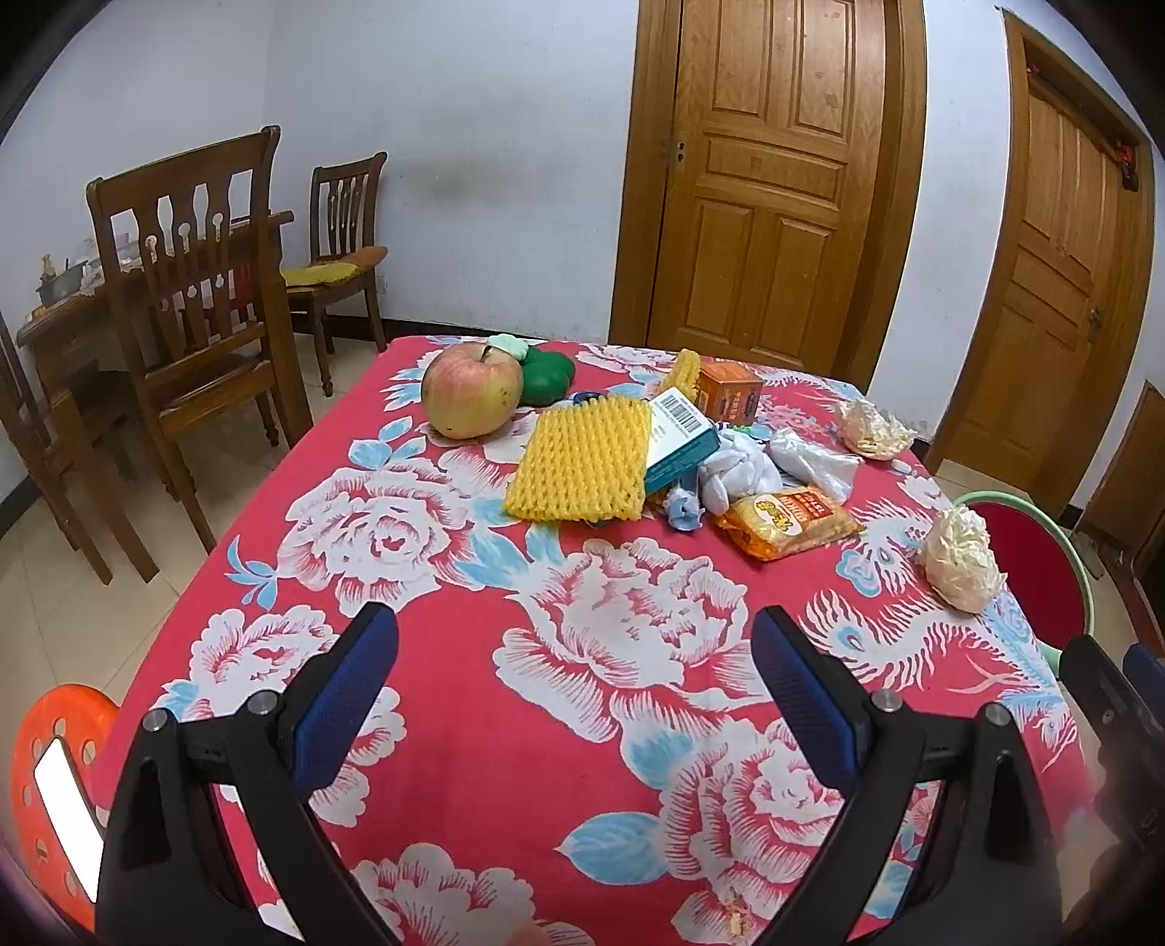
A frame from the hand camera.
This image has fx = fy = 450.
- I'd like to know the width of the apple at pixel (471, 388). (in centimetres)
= 7.1
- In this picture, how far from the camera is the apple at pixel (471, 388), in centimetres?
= 28.7
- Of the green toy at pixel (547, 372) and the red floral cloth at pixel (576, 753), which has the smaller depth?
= red floral cloth
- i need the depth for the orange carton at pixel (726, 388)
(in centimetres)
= 33.9
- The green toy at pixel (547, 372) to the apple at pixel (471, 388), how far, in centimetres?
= 10.3
